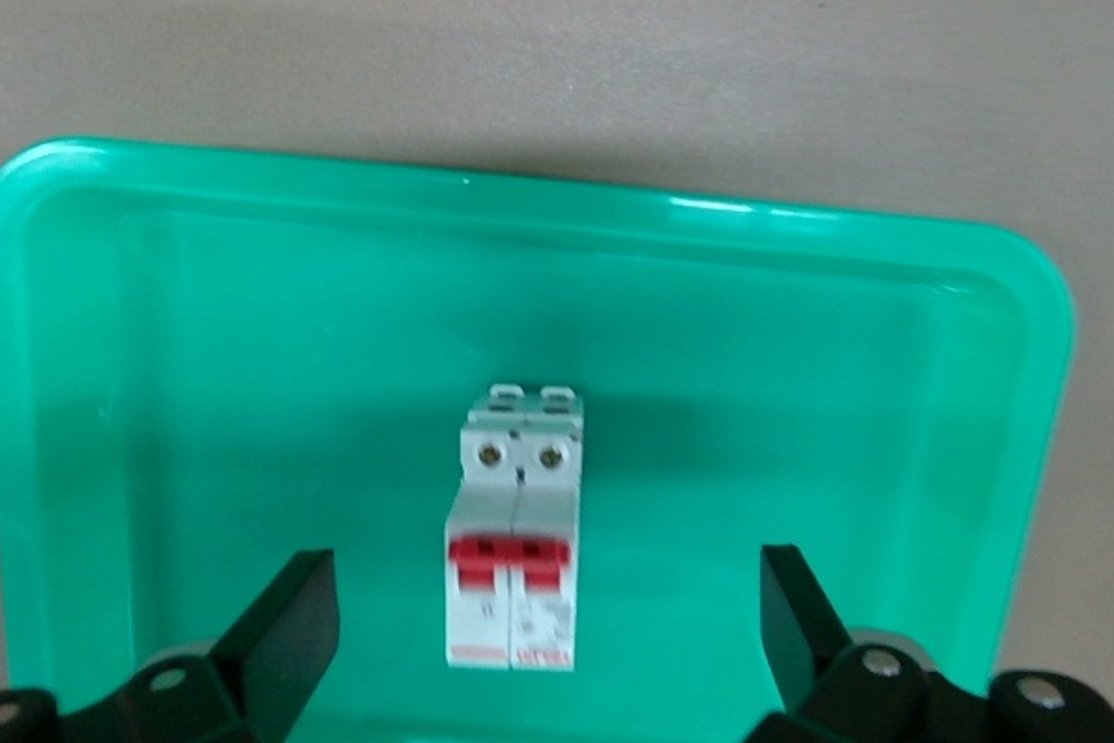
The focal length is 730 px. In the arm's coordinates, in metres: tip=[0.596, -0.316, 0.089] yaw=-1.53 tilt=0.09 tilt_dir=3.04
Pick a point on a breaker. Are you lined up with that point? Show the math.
Breaker: at (513, 513)
Going straight down, the gripper lands at: (559, 467)
Error right in the image ≈ -0.012 m
Error up in the image ≈ -0.007 m
Image right, in the arm's axes = (cos(yaw), sin(yaw)) = (cos(-1.53), sin(-1.53)) = (0.041, -0.999)
Image up, in the arm's axes = (-sin(yaw), cos(yaw)) = (0.999, 0.041)
Move = error right × image right + error up × image up = -0.012 × (0.041, -0.999) + (-0.007) × (0.999, 0.041) = (-0.007, 0.012) m
Goal = tip + move = (0.596, -0.316) + (-0.007, 0.012) = (0.589, -0.304) m
Distance to move = √((-0.007)² + 0.012²) = 0.014 m
Lined up (within 0.02 m)? 0.014 < 0.02, so yes
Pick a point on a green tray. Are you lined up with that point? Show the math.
Green tray: at (248, 345)
Going straight down, the gripper lands at: (559, 467)
Error right in the image ≈ -0.110 m
Error up in the image ≈ 0.026 m
Image right, in the arm's axes = (cos(yaw), sin(yaw)) = (cos(-1.53), sin(-1.53)) = (0.041, -0.999)
Image up, in the arm's axes = (-sin(yaw), cos(yaw)) = (0.999, 0.041)
Move = error right × image right + error up × image up = -0.110 × (0.041, -0.999) + 0.026 × (0.999, 0.041) = (0.021, 0.111) m
Goal = tip + move = (0.596, -0.316) + (0.021, 0.111) = (0.617, -0.205) m
Distance to move = √(0.021² + 0.111²) = 0.113 m
Lined up (within 0.02 m)? 0.113 ≥ 0.02, so no
